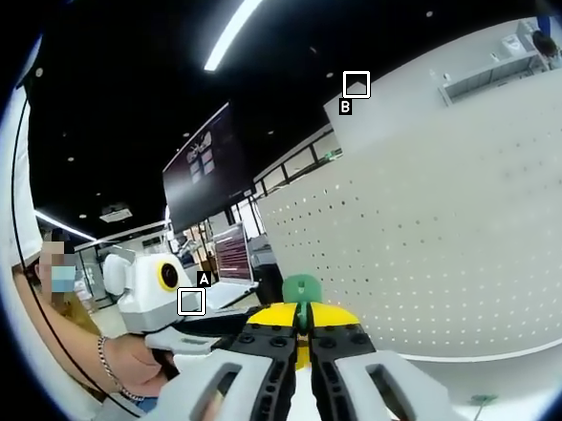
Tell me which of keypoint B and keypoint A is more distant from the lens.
Keypoint B.
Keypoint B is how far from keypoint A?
3.136 m.
